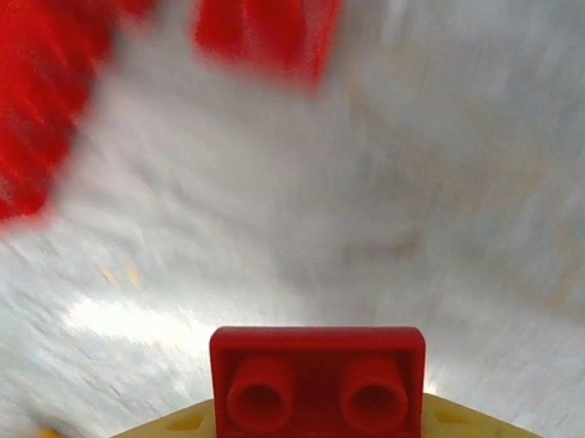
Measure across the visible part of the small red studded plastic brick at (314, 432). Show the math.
Physical size ≈ 3.0 cm
Opposite edges: (217, 432), (419, 432)
Size in the image = 419 - 217 = 202 px
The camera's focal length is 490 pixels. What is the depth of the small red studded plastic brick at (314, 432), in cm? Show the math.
Distance = focal length * physical size / size in the image = 490 * 3.0 / 202 = 7.3 cm
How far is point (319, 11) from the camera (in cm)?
11.1
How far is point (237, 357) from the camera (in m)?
0.073
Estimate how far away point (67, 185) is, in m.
0.146
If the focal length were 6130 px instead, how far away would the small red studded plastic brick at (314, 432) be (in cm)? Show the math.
Distance = focal length * physical size / size in the image = 6130 * 3.0 / 202 = 91.0 cm
